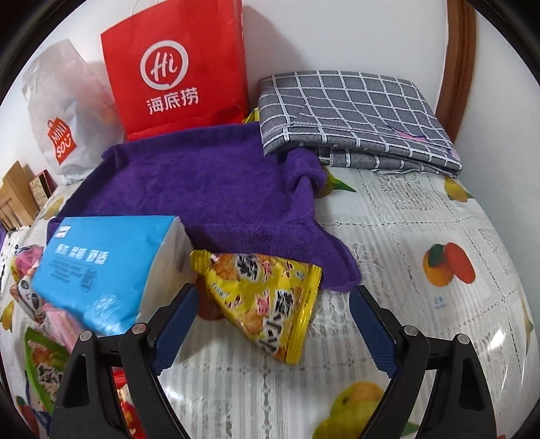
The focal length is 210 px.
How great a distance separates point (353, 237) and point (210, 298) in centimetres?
13.1

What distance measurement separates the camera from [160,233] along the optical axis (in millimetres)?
114

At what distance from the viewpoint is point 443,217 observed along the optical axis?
19.4 centimetres

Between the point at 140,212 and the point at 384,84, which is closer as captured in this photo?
the point at 140,212

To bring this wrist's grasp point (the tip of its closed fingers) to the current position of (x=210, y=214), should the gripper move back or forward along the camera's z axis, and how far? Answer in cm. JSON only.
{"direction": "forward", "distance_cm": 7.1}

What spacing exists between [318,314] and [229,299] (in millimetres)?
69

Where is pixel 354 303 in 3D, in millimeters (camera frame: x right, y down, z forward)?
(42, 39, 99)

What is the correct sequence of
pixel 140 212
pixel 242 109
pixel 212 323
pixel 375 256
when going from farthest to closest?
pixel 242 109, pixel 140 212, pixel 375 256, pixel 212 323

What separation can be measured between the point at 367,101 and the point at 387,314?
0.358 meters

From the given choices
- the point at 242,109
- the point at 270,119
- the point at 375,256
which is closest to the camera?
the point at 375,256

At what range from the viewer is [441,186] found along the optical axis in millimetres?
236

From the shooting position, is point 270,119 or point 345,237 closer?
point 345,237

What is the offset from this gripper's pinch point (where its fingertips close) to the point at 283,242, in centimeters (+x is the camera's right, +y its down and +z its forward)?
(0.5, -2.8, 1.1)

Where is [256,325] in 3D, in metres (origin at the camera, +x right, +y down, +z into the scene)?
(-0.010, 0.052, 0.106)

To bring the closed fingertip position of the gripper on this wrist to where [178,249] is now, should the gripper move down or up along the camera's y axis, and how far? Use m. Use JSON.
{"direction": "up", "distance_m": 0.023}

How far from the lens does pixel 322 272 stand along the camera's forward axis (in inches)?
5.72

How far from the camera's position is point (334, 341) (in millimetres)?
121

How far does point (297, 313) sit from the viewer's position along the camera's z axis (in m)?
0.122

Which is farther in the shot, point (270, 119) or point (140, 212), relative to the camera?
point (270, 119)

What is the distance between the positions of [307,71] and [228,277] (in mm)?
398

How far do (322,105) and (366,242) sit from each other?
22.1 centimetres

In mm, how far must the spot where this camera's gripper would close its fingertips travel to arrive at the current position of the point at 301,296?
18

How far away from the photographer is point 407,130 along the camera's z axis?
262mm

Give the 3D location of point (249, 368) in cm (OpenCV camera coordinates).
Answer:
(-1.6, 8.9, 11.2)

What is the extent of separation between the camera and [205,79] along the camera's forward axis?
0.232m

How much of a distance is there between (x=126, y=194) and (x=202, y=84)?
19.2 centimetres

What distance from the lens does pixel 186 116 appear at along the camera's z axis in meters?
0.275
